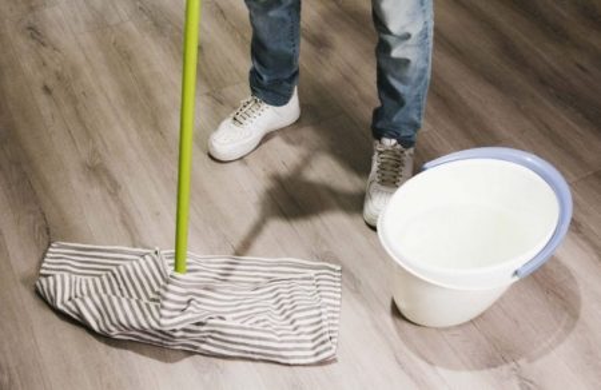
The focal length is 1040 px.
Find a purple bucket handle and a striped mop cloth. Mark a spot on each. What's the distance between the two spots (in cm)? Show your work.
Purple bucket handle: pixel (541, 172), depth ≈ 193.9 cm
Striped mop cloth: pixel (199, 302), depth ≈ 200.8 cm
Offset in the image plane ≈ 68.9 cm
Depth offset = 200.8 - 193.9 = 6.9 cm
Total distance = sqrt(offset in the image plane^2 + depth offset^2) = sqrt(68.9^2 + 6.9^2) = 69.2 cm
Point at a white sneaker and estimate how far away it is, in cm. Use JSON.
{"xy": [250, 127], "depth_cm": 236.2}
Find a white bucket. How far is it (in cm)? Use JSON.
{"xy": [465, 235], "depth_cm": 207.4}
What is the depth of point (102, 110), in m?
2.499
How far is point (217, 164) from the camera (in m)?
2.359
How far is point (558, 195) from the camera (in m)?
1.897
